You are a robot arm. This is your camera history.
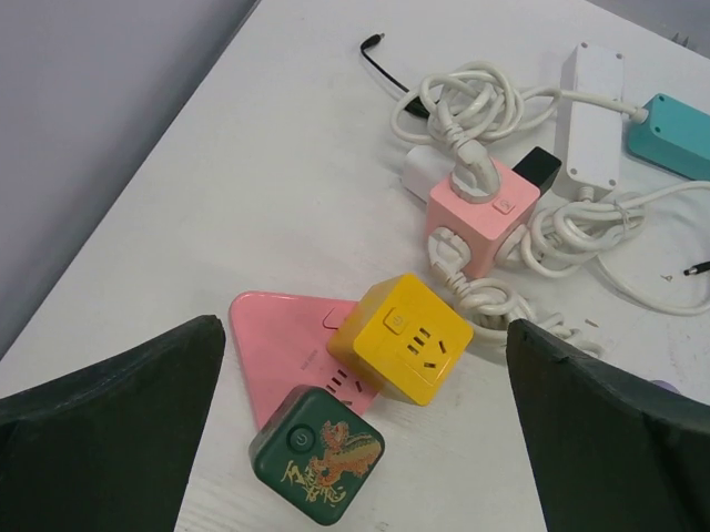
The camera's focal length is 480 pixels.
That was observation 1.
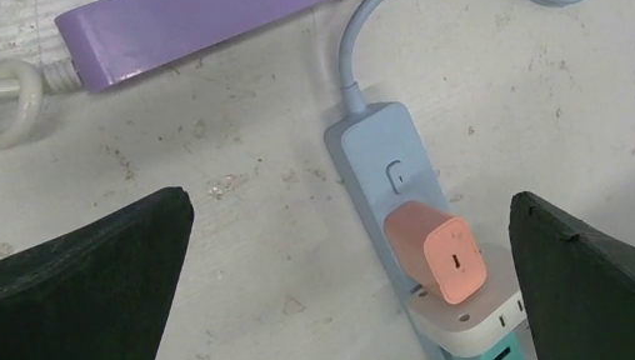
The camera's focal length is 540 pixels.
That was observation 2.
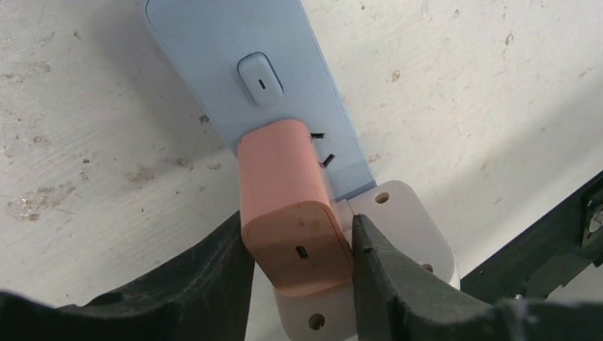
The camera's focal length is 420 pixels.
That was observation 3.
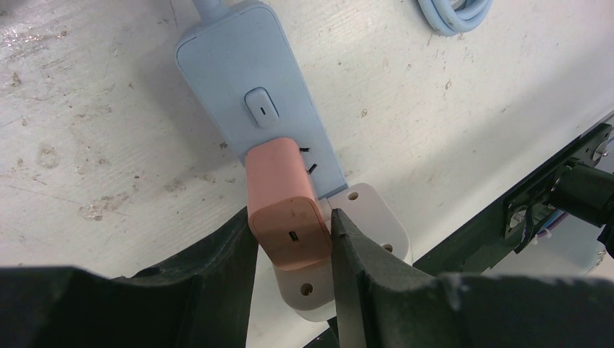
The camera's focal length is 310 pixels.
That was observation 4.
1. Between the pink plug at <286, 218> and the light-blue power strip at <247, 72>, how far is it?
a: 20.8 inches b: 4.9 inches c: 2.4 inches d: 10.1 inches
c
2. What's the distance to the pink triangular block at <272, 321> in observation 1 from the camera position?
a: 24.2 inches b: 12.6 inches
b
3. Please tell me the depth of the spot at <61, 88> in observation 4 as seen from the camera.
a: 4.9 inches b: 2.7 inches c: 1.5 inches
a
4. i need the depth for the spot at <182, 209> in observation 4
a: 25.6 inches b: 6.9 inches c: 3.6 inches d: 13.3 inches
b
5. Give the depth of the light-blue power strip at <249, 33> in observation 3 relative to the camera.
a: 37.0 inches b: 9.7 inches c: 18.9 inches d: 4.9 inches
d
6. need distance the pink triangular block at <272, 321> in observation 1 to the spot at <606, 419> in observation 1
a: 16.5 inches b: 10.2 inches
b
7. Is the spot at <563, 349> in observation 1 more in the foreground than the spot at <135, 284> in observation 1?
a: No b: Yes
b
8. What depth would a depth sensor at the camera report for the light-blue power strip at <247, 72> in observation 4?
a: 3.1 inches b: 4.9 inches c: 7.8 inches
b
